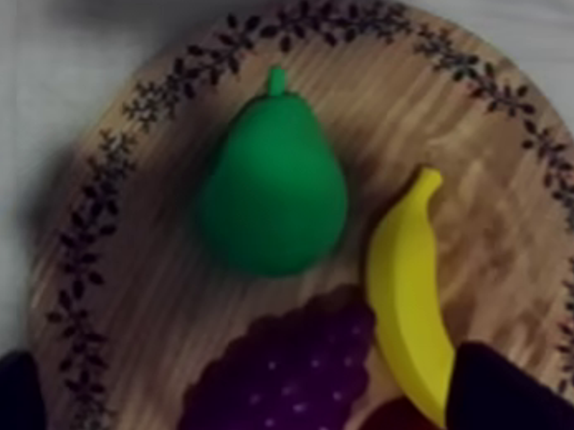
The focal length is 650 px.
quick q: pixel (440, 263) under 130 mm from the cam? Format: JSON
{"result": false}
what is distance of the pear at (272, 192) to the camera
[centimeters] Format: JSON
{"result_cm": 24.6}
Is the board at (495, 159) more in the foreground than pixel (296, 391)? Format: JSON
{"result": false}
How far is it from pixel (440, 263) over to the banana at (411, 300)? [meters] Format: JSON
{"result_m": 0.044}
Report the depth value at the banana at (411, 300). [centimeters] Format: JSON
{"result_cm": 28.4}
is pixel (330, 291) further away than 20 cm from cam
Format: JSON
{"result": true}
